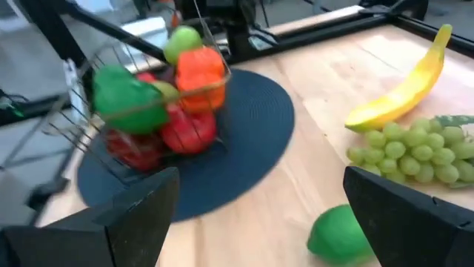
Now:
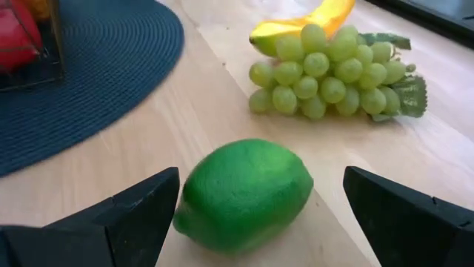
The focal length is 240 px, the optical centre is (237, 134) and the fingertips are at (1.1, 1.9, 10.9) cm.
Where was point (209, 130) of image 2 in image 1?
[320, 190]
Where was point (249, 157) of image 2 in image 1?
[349, 218]
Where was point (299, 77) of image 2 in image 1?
[382, 158]
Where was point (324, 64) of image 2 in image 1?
[401, 150]
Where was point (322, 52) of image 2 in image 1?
[399, 141]
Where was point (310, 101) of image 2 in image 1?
[392, 174]
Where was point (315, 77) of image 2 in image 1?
[395, 158]
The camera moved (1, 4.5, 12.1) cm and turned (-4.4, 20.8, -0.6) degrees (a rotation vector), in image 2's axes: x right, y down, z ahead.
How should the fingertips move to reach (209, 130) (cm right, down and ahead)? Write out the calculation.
In image 1: (320, 190)
Lens distortion: small
Corrected for the turn = (320, 190) rotated by (4.4, -20.8, 0.6) degrees = (229, 169)
Parallax in y = 169 - 130 = 39 px
Pixels from centre = 169 - 134 = 35 px
Depth = (focal length * move down - pixels from centre * move ahead) / parallax = (240 * 4.5 - 35 * 12.1) / 39 = (1080 - 423.5) / 39 = 656.5 / 39 = 16.8 cm
Right of the camera = (x - centre x) * depth / focal length = (209 - 237) * 16.8 / 240 = -2.0 cm
Down from the camera = (y - centre y) * depth / focal length = (130 - 134) * 16.8 / 240 = -0.3 cm
Offset = (right, down, depth) - fingertips = (-2.0, -0.3, 16.8) - (1.1, 1.9, 10.9) = (-3.1, -2.2, 5.9) cm
Between the fingers? no
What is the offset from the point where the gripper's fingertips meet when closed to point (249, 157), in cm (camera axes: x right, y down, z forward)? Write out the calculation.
In image 1: (349, 218)
Lens distortion: small
Corrected for the turn = (349, 218) rotated by (4.4, -20.8, 0.6) degrees = (253, 192)
Parallax in y = 192 - 157 = 35 px
Pixels from centre = 192 - 134 = 58 px
Depth = (focal length * move down - pixels from centre * move ahead) / parallax = (240 * 4.5 - 58 * 12.1) / 35 = (1080 - 701.8) / 35 = 378.2 / 35 = 10.8 cm
Right of the camera = (x - centre x) * depth / focal length = (249 - 237) * 10.8 / 240 = 0.5 cm
Down from the camera = (y - centre y) * depth / focal length = (157 - 134) * 10.8 / 240 = 1.0 cm
Offset = (right, down, depth) - fingertips = (0.5, 1.0, 10.8) - (1.1, 1.9, 10.9) = (-0.6, -0.9, -0.1) cm
Between the fingers? yes
